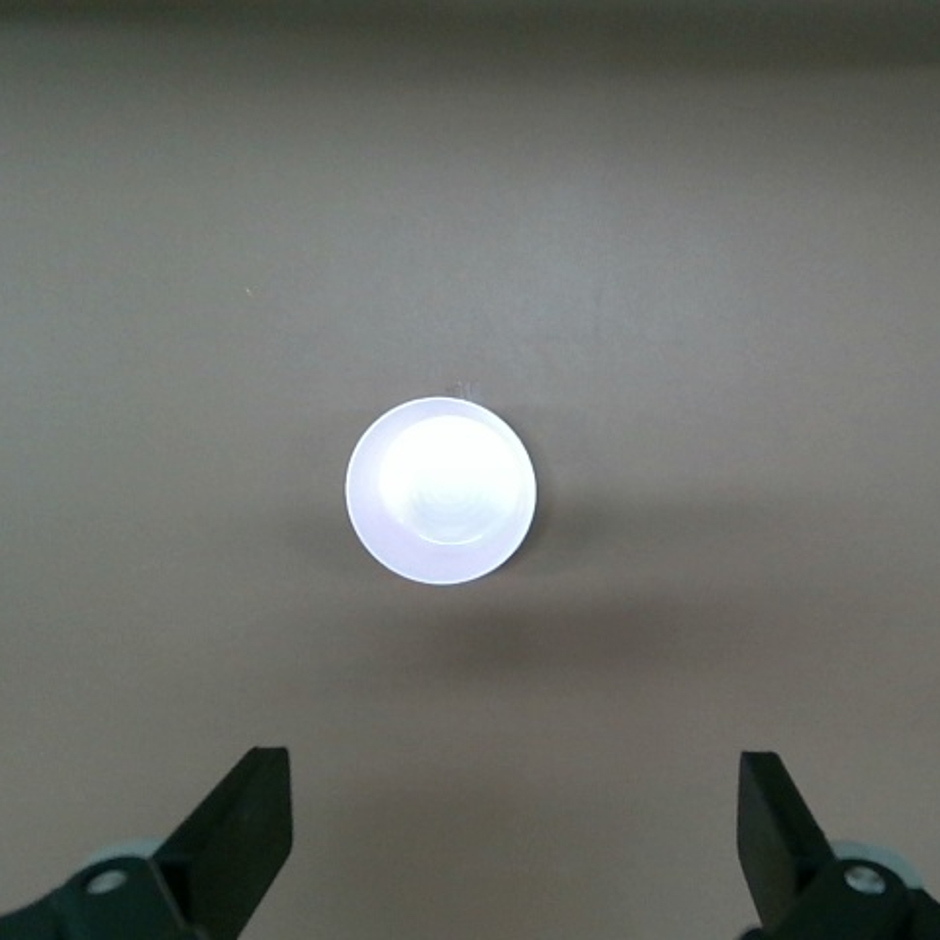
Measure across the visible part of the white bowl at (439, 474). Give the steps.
True size: about 11.9 cm
Opposite edges: (441, 398), (441, 584)
Apparent size = 584 - 398 = 186 px
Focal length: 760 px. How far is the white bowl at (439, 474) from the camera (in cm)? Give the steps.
Distance from the camera = focal length * true size / apparent size = 760 * 11.9 / 186 = 48.6 cm
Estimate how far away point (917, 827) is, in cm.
55.4
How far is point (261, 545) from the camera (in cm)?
52.2
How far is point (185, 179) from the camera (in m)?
0.496
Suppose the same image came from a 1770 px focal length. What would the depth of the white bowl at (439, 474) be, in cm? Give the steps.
Distance from the camera = focal length * true size / apparent size = 1770 * 11.9 / 186 = 113.2 cm
